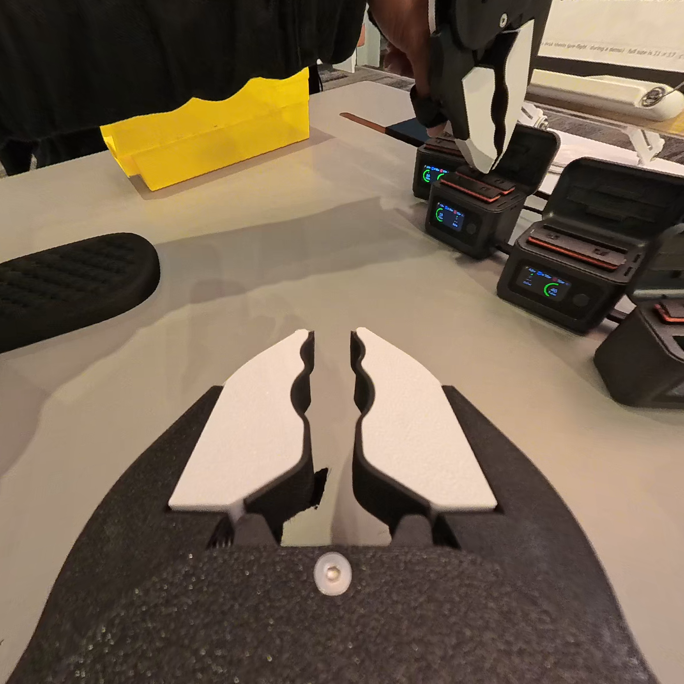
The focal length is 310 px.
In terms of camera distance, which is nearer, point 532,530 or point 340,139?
point 532,530

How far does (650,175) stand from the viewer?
0.684ft

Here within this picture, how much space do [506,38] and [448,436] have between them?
0.282 meters

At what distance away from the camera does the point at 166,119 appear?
39.9 cm

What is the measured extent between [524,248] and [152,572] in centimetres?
26.5

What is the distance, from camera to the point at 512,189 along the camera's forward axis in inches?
10.95

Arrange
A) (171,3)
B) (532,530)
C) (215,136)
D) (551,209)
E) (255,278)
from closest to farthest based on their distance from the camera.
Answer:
(532,530) < (171,3) < (551,209) < (255,278) < (215,136)

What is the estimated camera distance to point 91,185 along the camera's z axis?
470 millimetres

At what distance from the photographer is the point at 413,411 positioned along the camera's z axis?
0.280 ft

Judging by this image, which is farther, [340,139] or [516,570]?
[340,139]

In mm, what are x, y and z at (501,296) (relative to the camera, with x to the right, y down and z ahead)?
(132, -37, 267)

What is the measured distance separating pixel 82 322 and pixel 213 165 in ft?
1.037

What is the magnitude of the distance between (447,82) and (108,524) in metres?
0.281

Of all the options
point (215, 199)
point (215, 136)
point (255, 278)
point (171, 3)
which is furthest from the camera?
point (215, 136)

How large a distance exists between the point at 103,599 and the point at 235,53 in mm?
305

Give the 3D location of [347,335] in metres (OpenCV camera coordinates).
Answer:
(0.004, -0.004, 0.252)

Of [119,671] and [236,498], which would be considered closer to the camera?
[119,671]

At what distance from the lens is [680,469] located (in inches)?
6.90

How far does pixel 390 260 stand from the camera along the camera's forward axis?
31.1 centimetres

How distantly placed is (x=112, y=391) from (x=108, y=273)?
12.7cm

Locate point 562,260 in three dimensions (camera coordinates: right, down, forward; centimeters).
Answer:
(14.9, -5.4, 21.9)

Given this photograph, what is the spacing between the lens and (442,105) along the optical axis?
228 millimetres

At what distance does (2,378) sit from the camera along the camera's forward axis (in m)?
0.241
